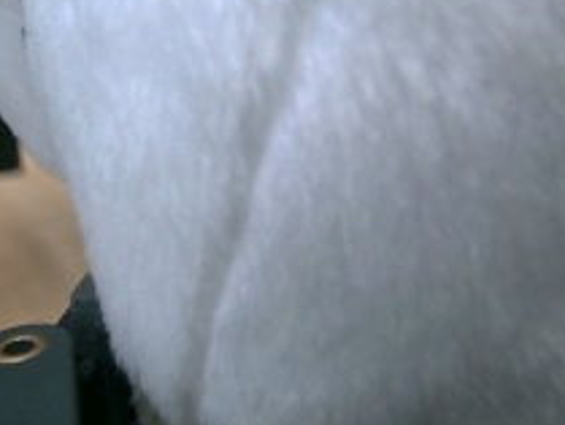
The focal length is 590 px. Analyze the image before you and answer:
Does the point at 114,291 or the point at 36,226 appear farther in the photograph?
the point at 36,226

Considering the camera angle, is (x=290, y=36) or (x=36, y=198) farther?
(x=36, y=198)

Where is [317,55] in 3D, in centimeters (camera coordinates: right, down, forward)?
(0.3, -1.4, 5.2)

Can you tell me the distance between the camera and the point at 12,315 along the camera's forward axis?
0.319 m

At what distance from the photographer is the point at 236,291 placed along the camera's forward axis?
62 mm

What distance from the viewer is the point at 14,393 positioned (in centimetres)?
6.4

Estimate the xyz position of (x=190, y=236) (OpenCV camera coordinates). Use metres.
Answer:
(-0.009, 0.002, 0.061)

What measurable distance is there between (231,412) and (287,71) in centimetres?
3.9

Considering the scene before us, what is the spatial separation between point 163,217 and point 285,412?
0.025 meters

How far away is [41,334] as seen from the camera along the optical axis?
0.074 metres

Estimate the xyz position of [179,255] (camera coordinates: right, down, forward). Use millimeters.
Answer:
(-11, 5, 63)

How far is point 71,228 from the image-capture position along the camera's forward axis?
357 millimetres

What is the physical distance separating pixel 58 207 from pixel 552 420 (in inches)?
14.10

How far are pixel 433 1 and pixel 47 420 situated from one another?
0.177 ft

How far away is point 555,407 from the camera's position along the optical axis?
0.062 metres

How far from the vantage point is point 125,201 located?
0.213 ft

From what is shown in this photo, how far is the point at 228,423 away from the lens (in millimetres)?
69

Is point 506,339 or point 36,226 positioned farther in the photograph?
point 36,226

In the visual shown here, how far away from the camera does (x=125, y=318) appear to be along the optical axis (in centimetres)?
7.2

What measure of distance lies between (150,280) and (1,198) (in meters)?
0.377
